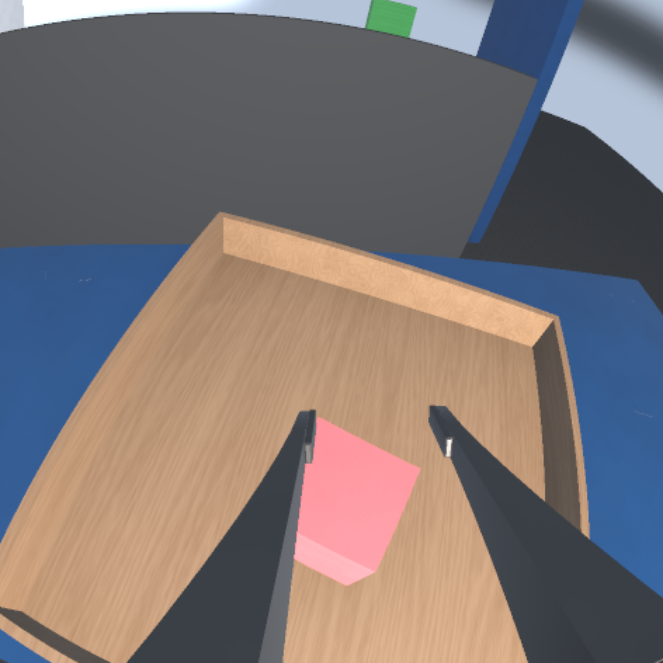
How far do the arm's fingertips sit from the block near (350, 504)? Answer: About 0.03 m.
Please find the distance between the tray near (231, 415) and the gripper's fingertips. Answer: About 0.08 m.
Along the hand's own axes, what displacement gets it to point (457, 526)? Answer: Right 0.04 m, down 0.07 m, forward 0.02 m.
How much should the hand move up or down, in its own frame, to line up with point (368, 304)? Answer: Up 0.02 m.
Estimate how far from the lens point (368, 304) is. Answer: About 0.26 m.
